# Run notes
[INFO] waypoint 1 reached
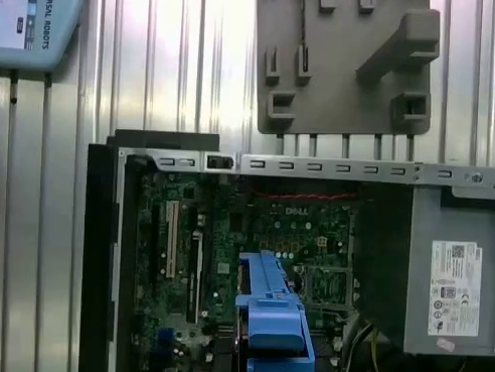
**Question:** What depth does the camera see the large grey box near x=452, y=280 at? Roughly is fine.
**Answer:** ~0.33 meters

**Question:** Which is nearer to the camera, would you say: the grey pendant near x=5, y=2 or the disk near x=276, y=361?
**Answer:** the disk

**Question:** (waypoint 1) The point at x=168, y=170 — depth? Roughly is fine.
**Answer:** ~0.30 meters

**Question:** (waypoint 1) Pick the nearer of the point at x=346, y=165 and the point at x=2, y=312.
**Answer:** the point at x=346, y=165

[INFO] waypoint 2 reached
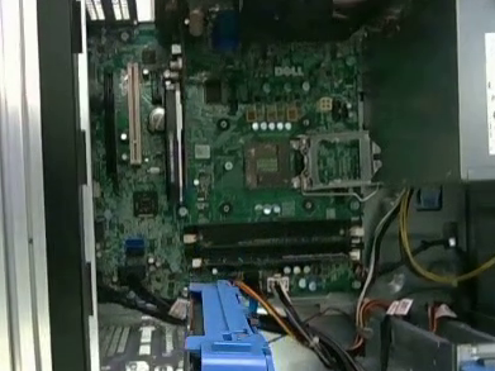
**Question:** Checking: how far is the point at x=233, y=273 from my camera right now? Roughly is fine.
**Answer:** ~0.44 meters

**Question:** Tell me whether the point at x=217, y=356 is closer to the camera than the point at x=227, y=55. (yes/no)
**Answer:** yes

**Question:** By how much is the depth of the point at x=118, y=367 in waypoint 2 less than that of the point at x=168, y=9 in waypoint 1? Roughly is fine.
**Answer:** 0.18 meters

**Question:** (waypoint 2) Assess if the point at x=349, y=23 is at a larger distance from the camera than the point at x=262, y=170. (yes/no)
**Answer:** no

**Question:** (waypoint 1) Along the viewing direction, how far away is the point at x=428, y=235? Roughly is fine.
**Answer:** ~0.33 meters

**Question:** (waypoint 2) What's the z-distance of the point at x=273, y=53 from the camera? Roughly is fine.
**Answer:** ~0.47 meters

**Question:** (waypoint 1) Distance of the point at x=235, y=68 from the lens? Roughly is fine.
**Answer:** ~0.49 meters

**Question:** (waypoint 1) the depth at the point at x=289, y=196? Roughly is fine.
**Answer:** ~0.46 meters

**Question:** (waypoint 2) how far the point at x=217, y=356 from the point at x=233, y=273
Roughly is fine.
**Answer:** ~0.31 meters

